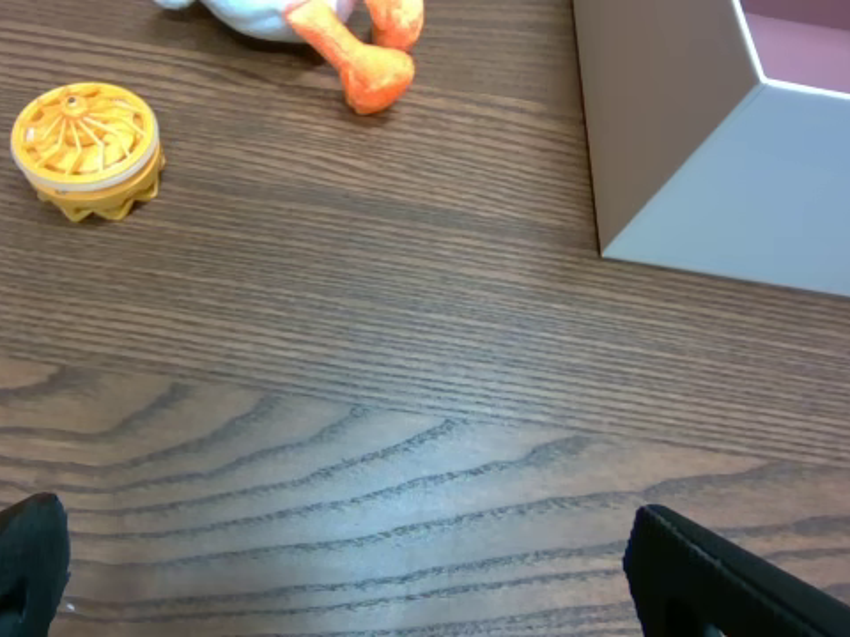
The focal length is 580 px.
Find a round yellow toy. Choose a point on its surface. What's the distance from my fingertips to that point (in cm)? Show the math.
Where the fingertips would meet: at (345, 523), depth: about 9.5 cm
Round yellow toy: at (87, 151), depth: about 20.2 cm
Ahead = object depth - fingertip depth = 20.2 - 9.5 = 10.7 cm
Right of the fingertips: about -9.2 cm
Down from the fingertips: about -9.3 cm
Distance = sqrt(ahead^2 + right^2 + down^2) = sqrt(10.7^2 + (-9.2)^2 + (-9.3)^2) = 16.9 cm
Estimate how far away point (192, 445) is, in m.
0.186
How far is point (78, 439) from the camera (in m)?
0.183
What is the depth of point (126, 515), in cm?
17.5
